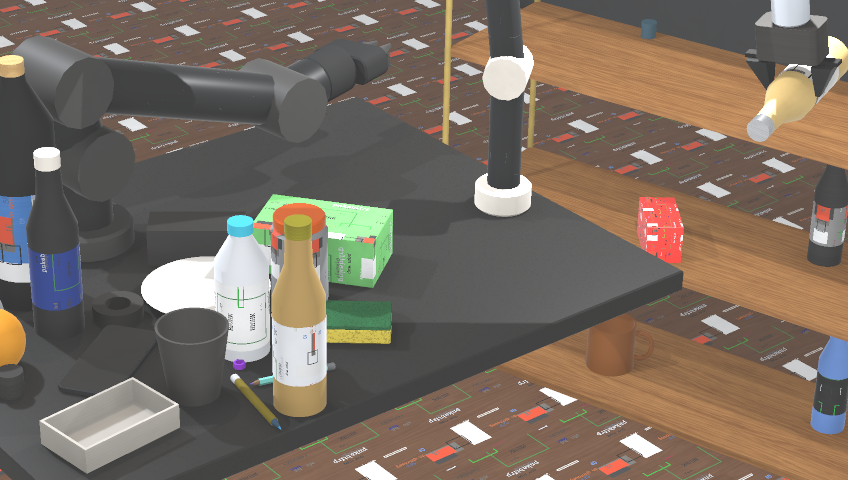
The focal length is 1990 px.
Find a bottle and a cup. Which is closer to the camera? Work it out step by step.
Bottle: at (793, 94), depth ≈ 249.7 cm
Cup: at (192, 354), depth ≈ 219.2 cm
Comparison: 219.2 < 249.7
Closer to the camera: cup
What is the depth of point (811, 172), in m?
4.586
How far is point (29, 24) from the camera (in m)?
5.301
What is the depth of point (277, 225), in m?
2.382
